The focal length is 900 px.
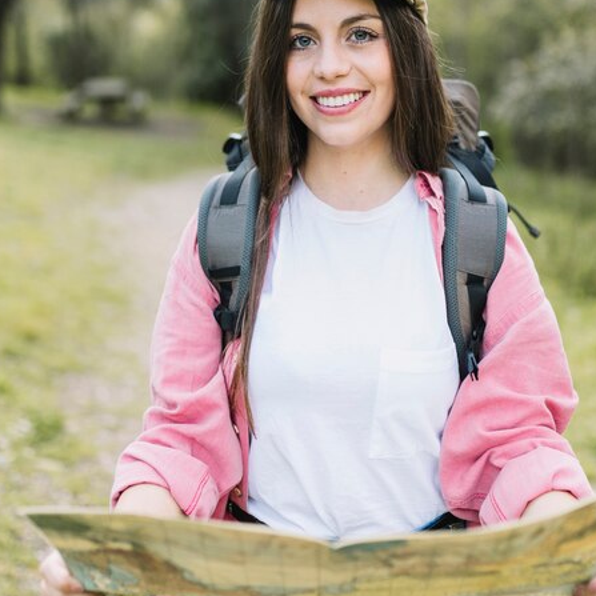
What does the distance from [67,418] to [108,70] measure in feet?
75.9

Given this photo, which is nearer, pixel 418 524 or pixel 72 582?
pixel 72 582

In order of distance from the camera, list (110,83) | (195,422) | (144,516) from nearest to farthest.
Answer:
(144,516), (195,422), (110,83)

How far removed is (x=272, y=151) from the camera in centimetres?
166

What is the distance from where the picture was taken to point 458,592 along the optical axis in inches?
48.1

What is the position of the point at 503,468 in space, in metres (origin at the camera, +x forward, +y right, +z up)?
(1.47, 0.34, -0.28)

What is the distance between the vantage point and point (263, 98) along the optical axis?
65.9 inches

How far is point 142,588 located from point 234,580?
14cm

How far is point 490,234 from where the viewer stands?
4.99 feet

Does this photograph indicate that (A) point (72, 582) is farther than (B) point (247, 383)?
No

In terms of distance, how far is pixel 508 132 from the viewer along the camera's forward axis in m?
17.9

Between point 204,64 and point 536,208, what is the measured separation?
13642mm

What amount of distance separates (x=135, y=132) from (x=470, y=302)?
60.1 feet

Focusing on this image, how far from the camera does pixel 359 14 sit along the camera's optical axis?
1.56 metres

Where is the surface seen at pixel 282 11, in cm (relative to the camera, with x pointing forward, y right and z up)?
(159, -3, 50)

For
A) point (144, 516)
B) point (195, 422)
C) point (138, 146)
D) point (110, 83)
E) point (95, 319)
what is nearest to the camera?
point (144, 516)

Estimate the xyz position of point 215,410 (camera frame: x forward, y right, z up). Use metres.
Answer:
(1.53, -0.14, -0.19)

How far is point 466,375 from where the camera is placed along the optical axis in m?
1.53

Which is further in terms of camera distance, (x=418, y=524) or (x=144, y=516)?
(x=418, y=524)

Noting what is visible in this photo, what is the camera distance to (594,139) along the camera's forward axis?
49.0ft

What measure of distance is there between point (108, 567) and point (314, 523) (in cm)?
44

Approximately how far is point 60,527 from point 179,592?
0.20 m

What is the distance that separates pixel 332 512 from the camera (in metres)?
1.55
